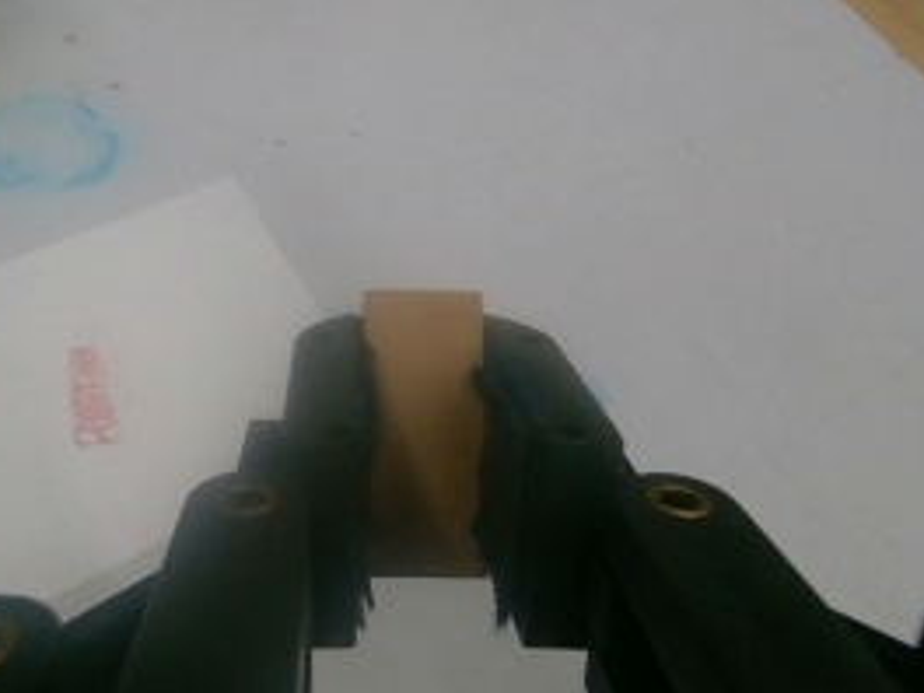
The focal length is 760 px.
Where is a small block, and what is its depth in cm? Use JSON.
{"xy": [421, 421], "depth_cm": 9.6}
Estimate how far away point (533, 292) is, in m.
0.271
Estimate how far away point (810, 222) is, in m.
0.308
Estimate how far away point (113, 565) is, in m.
0.208
